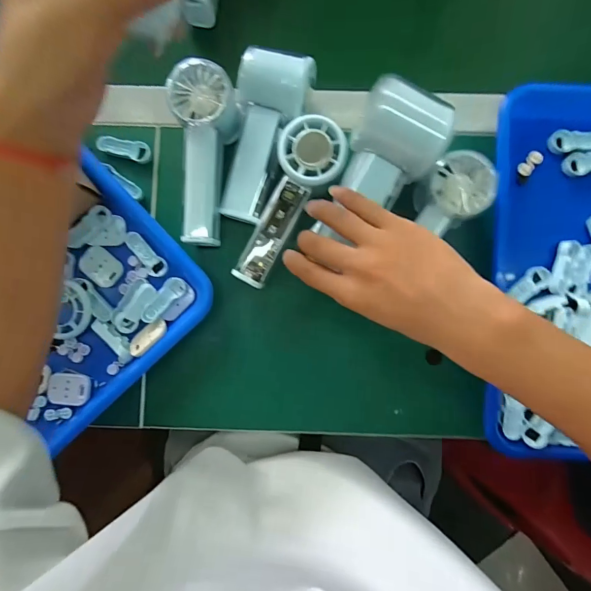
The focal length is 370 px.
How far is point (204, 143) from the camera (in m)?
0.31
